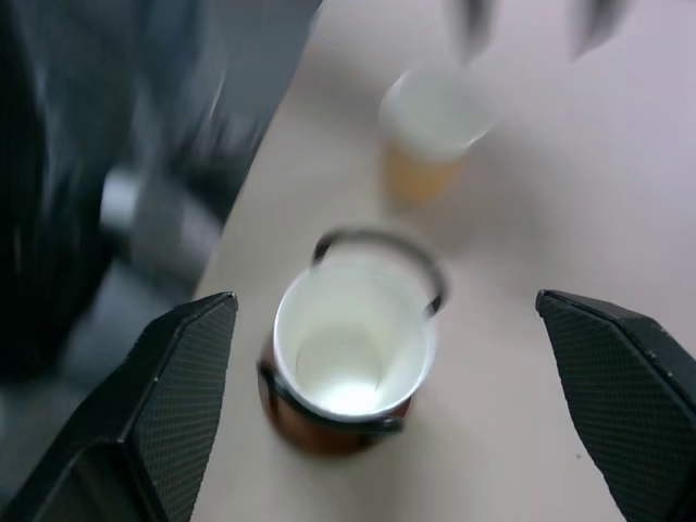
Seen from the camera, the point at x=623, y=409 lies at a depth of 0.07 meters.
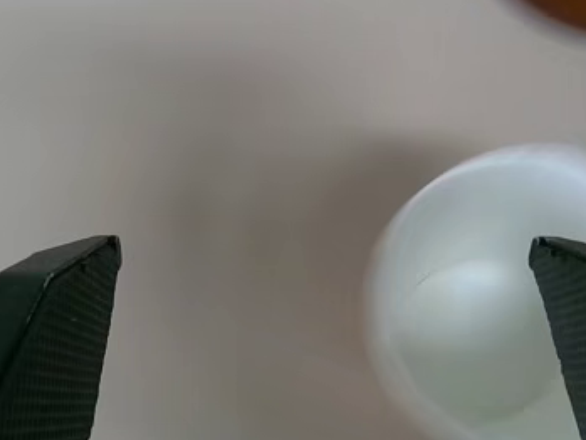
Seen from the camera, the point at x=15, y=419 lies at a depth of 0.06 meters.
